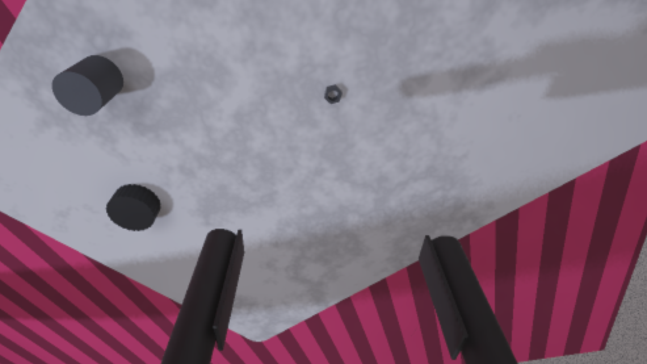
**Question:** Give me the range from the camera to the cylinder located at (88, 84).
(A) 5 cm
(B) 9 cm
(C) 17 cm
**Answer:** (C)

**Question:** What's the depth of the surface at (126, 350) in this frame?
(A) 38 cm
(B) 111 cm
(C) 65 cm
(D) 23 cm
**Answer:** (A)

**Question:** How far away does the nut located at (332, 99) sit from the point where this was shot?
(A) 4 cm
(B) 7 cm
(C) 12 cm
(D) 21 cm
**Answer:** (D)

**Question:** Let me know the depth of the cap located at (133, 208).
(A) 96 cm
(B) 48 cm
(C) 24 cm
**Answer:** (C)

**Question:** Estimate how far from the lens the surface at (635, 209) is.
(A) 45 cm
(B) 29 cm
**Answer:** (B)

